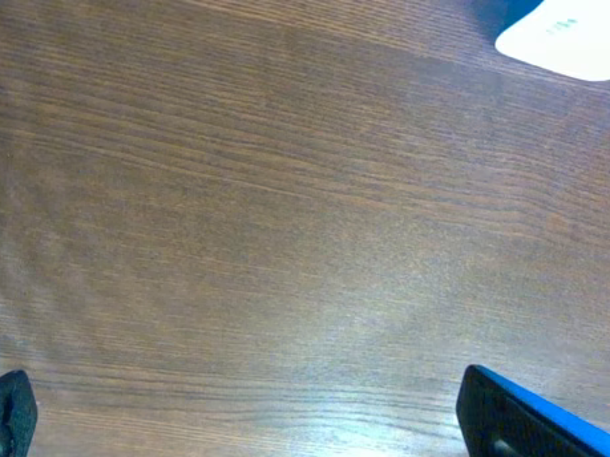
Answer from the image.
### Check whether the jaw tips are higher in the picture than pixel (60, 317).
No.

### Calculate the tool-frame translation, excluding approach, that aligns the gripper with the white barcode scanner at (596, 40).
You'd move 20.1 centimeters to the right and 6.7 centimeters up.

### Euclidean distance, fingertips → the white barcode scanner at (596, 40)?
The gap is 29.4 centimeters.

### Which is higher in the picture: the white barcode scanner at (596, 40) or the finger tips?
The white barcode scanner at (596, 40) is higher in the picture.

